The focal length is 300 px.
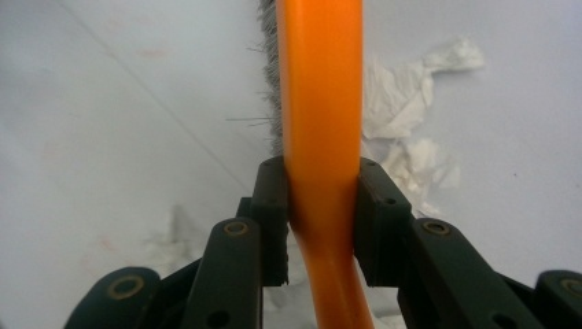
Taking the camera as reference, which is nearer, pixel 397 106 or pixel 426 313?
pixel 426 313

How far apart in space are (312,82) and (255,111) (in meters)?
0.10

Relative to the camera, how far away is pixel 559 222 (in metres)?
0.14

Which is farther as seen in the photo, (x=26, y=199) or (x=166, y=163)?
(x=26, y=199)

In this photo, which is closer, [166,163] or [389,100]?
[389,100]

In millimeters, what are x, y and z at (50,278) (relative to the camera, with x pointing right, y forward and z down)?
(-166, 205, 80)

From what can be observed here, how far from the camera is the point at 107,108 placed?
201mm

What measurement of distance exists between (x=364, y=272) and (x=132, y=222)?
164mm

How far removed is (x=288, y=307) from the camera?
6.46 inches

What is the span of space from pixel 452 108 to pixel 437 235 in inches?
4.11

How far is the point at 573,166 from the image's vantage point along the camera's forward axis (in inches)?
5.40

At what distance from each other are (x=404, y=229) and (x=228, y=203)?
4.76 inches

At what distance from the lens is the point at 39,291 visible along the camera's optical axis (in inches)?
8.14

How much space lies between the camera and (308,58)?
81 mm

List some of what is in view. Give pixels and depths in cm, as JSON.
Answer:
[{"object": "brush handle", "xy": [320, 103], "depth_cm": 8.4}]

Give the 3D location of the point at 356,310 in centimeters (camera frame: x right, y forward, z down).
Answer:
(2.1, 9.3, 4.6)

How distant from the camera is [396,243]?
0.08 m

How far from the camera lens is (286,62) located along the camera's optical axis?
3.42 inches
